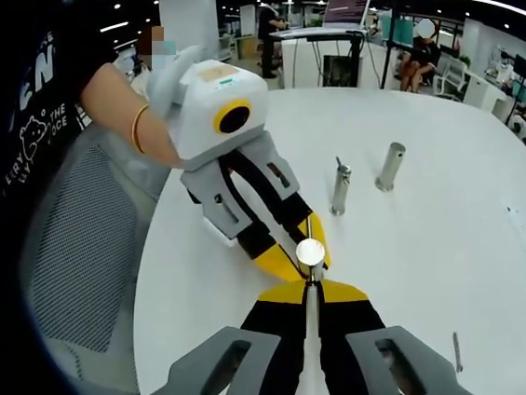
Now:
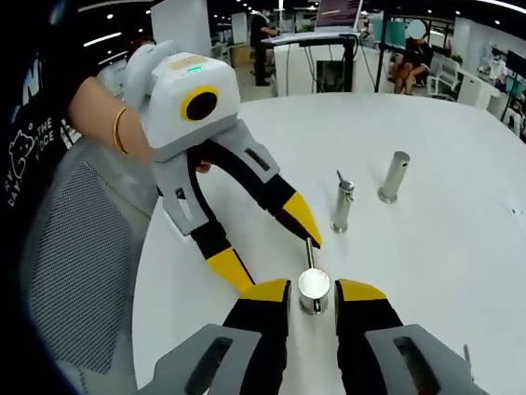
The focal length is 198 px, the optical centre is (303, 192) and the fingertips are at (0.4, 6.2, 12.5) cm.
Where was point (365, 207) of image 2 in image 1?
[362, 193]
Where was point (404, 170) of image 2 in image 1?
[400, 160]
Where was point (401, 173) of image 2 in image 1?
[397, 163]
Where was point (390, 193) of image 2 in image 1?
[387, 182]
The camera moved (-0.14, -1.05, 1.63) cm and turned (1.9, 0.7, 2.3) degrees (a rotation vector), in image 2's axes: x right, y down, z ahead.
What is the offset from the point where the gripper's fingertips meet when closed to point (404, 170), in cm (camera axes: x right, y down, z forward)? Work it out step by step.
Match in image 1: (400, 160)
Lens distortion: too large to triangulate
Depth ≈ 19.4 cm
Right of the camera ≈ 11.0 cm
Down from the camera ≈ -2.5 cm
Offset = (right, down, depth) − fingertips = (11.0, -2.5, 19.4) − (0.4, 6.2, 12.5) = (10.6, -8.7, 6.9) cm
Is that point where the fingertips would close? no
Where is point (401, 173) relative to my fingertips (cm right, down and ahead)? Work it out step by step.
Match in image 1: (397, 163)
Lens distortion: small
Without the rotation = (397, 163) rotated by (-1.9, -0.7, -2.3) degrees = (393, 166)
Disparity in x = 393 − 401 = -8 px, too small to triangulate
Depth ≈ 19.9 cm
Right of the camera ≈ 11.0 cm
Down from the camera ≈ -2.2 cm
Offset = (right, down, depth) − fingertips = (11.0, -2.2, 19.9) − (0.4, 6.2, 12.5) = (10.6, -8.4, 7.4) cm
Is that point where the fingertips would close? no
